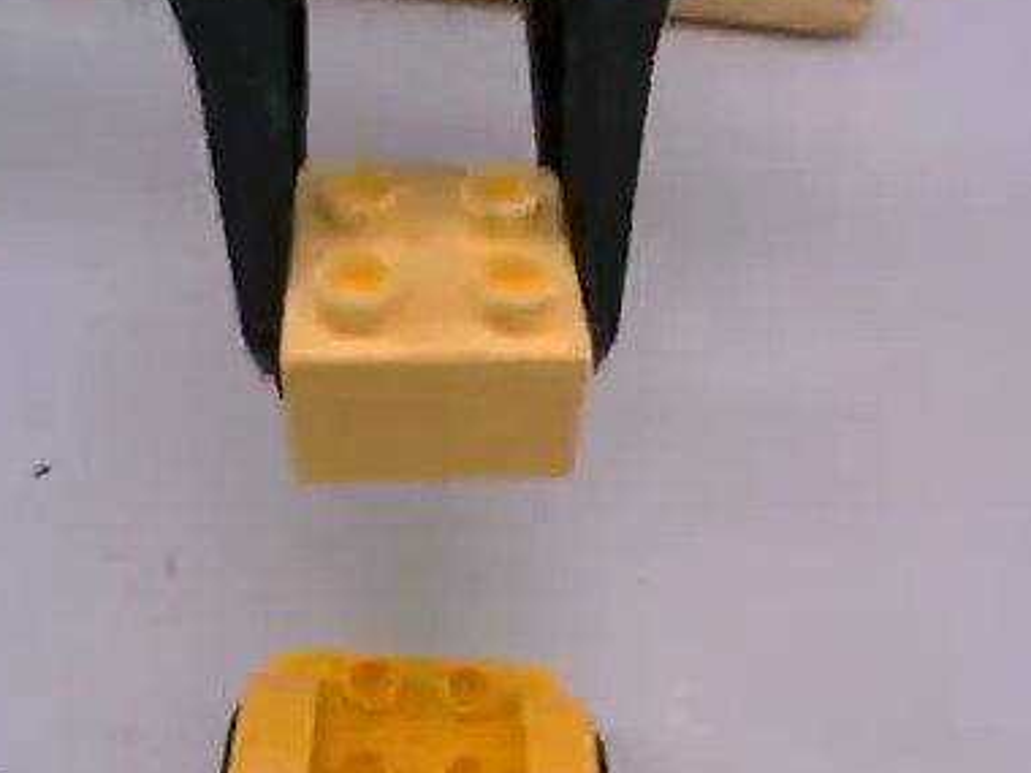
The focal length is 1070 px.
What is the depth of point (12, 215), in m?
0.273
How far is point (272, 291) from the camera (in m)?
0.115
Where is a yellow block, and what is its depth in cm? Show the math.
Pixel: (435, 329)
Edges: (286, 322), (584, 322)
Apparent size = 584 - 286 = 298 px
Physical size ~ 3.1 cm
Distance = focal length * physical size / apparent size = 1070 * 3.1 / 298 = 11.1 cm
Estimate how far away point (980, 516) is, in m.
0.260
